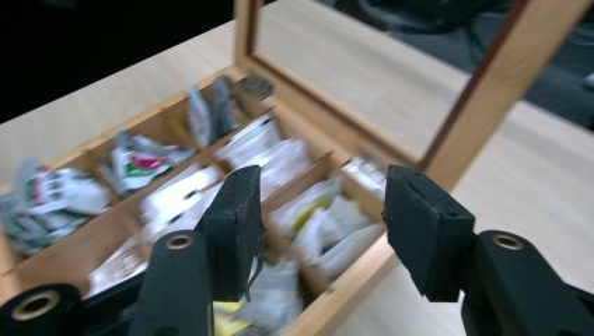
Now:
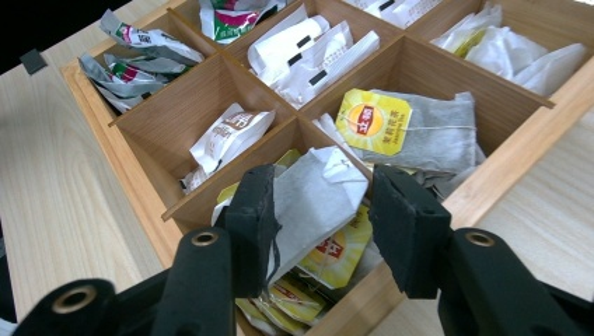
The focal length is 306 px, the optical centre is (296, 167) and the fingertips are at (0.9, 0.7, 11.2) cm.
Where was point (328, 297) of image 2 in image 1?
out of view
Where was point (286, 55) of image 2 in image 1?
[174, 206]
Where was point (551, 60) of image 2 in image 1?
[353, 240]
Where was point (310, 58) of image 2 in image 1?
[190, 215]
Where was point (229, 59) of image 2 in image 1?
[124, 213]
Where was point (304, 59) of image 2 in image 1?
[185, 216]
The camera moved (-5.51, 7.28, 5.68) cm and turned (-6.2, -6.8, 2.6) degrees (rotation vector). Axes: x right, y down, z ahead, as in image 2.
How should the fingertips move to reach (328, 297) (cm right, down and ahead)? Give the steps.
Match in image 1: out of view, so can't triangulate
Depth ≈ 11.8 cm
Right of the camera = (x − centre x) × depth ÷ focal length = (328 − 296) × 11.8 ÷ 306 = 1.2 cm
Down from the camera = (y − centre y) × depth ÷ focal length = (297 − 167) × 11.8 ÷ 306 = 5.0 cm
From the fingertips = (right, down, depth) − fingertips = (1.2, 5.0, 11.8) − (0.9, 0.7, 11.2) = (0.3, 4.3, 0.6) cm
Is that point where the fingertips would close? no
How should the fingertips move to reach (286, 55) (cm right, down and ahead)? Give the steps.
Match in image 1: (174, 206)
Lens distortion: small
Without the rotation = (174, 206) rotated by (6.2, 6.8, -2.6) degrees = (216, 176)
Disparity in y = 176 − 55 = 121 px
Pixels from centre = 176 − 167 = 9 px
Depth = (focal length × move down − pixels from centre × move ahead) ÷ disparity = (306 × 7.28 − 9 × 5.68) ÷ 121 = (2227.68 − 51.12) ÷ 121 = 2176.56 ÷ 121 = 18.0 cm
Right of the camera = (x − centre x) × depth ÷ focal length = (286 − 296) × 18.0 ÷ 306 = -0.6 cm
Down from the camera = (y − centre y) × depth ÷ focal length = (55 − 167) × 18.0 ÷ 306 = -6.6 cm
From the fingertips = (right, down, depth) − fingertips = (-0.6, -6.6, 18.0) − (0.9, 0.7, 11.2) = (-1.5, -7.3, 6.8) cm
Is that point where the fingertips would close? no
